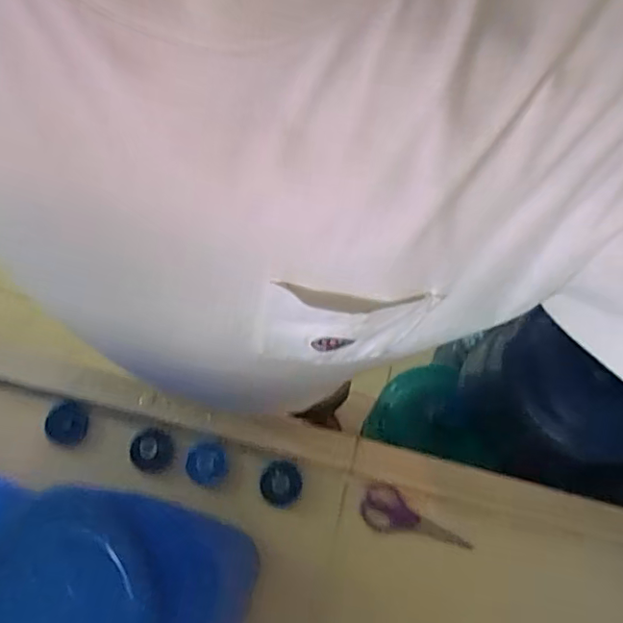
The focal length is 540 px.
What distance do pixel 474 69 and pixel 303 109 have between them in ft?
0.198

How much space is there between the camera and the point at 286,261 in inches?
10.39

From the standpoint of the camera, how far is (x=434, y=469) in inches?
29.59

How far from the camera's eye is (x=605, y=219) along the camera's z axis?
22.3 cm

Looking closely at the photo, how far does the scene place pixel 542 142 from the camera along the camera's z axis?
201 millimetres

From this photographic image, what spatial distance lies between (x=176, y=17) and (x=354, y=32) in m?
0.058

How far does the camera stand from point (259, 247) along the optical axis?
0.853 ft

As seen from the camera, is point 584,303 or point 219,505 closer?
point 584,303

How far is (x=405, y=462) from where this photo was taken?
0.747 m

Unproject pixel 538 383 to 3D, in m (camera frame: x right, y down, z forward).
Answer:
(0.292, 0.092, 0.700)

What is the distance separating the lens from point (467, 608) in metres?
0.713

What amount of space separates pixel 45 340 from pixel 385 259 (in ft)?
2.286

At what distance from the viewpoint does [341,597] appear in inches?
26.98

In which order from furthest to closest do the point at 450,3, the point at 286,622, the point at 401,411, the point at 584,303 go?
the point at 401,411, the point at 286,622, the point at 584,303, the point at 450,3

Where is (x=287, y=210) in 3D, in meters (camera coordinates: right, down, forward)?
(-0.010, -0.043, 0.234)

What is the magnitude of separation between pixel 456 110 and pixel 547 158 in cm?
4.4

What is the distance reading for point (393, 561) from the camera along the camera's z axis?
71.2 centimetres

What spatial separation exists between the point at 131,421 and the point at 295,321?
51.9cm

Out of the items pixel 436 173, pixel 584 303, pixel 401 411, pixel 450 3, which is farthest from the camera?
pixel 401 411

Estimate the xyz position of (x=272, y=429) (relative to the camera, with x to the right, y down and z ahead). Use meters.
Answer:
(-0.054, 0.165, 0.761)

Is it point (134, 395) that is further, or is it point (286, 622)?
point (134, 395)

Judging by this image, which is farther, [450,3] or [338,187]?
[338,187]

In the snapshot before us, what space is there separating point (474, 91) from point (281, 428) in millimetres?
631
